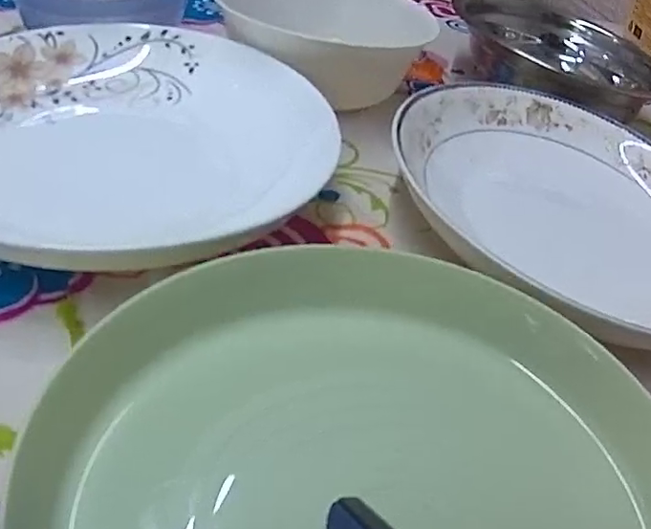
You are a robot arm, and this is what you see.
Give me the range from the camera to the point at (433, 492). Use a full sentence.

Seen from the camera, the point at (433, 492) lies at a depth of 17.4 centimeters.

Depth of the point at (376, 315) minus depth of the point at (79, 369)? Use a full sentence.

How much farther the point at (376, 315) is than the point at (79, 369) from the camera: 4.9 centimeters.

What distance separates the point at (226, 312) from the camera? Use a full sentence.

Along the camera's viewing axis, the point at (226, 312) is 19.0 centimeters out.

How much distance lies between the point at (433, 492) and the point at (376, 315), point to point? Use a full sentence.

In the real scene, the point at (433, 492) and the point at (376, 315) are separated by 5.5 centimeters, point to point.

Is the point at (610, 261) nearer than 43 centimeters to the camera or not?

Yes

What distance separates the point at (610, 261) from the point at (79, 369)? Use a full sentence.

Going straight from the point at (610, 261) to the point at (79, 369) covers 23.9 centimeters.

